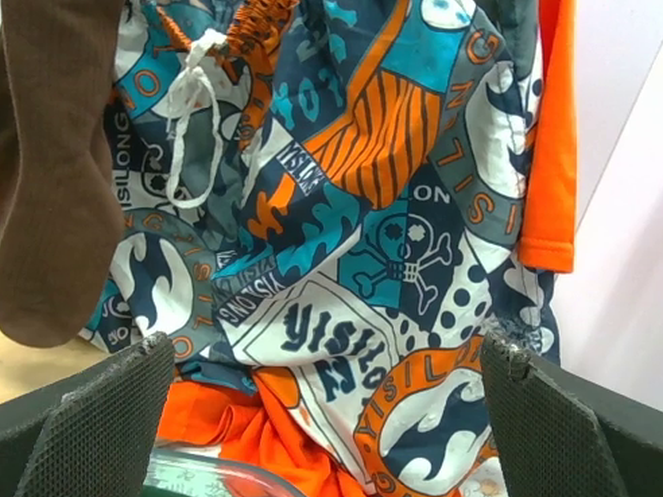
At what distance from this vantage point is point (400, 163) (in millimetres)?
328

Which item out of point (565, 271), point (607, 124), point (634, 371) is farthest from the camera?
point (607, 124)

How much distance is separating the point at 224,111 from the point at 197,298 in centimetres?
15.6

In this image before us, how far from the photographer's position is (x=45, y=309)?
38.9 cm

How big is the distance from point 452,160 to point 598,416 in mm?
284

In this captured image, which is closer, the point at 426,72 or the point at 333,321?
the point at 426,72

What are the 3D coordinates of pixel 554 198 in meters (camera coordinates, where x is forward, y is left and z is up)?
(0.330, -0.138, 0.031)

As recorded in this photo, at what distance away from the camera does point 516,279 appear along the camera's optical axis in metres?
0.355

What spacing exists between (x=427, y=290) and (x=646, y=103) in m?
0.423

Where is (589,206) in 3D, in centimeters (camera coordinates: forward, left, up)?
(68.4, -33.3, 5.4)

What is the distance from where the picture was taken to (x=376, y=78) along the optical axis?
0.341 meters

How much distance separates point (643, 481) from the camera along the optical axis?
0.227ft

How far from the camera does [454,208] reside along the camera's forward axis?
35.9 centimetres

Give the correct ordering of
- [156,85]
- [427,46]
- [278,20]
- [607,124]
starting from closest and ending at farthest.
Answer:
[427,46]
[278,20]
[156,85]
[607,124]

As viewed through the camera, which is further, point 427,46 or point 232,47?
point 232,47

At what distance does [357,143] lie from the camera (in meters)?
0.359

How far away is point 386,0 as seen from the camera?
0.334 meters

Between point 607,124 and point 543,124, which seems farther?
point 607,124

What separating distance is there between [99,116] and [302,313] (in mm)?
209

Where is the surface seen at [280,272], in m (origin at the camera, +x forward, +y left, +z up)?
(0.401, 0.038, -0.019)

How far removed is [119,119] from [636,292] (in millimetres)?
525

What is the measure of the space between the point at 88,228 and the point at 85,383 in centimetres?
30.3

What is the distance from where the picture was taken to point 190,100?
393 millimetres
